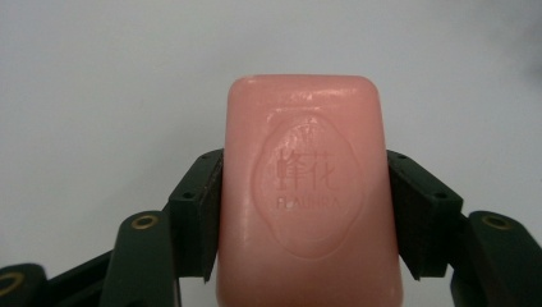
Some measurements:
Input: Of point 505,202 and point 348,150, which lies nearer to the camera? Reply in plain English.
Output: It's point 348,150.
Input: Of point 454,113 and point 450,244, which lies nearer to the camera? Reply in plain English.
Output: It's point 450,244.
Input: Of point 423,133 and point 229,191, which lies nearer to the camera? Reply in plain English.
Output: It's point 229,191.
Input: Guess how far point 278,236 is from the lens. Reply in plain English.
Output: The depth is 7.0 cm.
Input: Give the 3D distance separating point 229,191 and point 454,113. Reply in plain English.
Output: Roughly 16.9 cm in a straight line.
